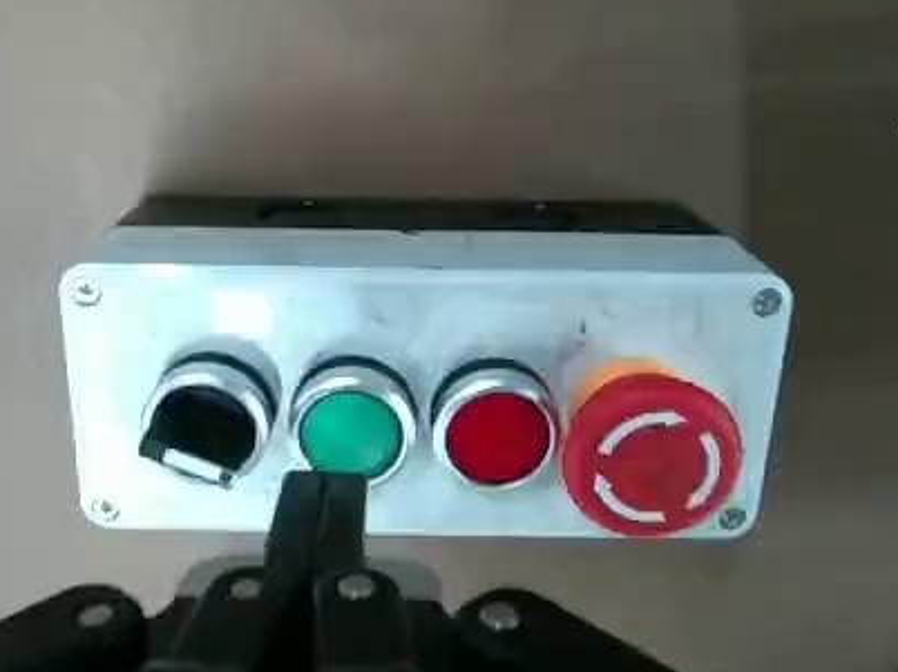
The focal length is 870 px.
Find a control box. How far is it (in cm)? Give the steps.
Position in the image: (528, 369)
Edge pixels: (67, 363), (781, 372)
Size in the image = √((781 - 67)² + (372 - 363)²) = 714 px
True size ≈ 16.8 cm
Distance from the camera = focal length · true size / size in the image = 870 · 16.8 / 714 = 20.5 cm
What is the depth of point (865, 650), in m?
0.31
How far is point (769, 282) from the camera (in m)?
0.20
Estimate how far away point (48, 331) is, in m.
0.27
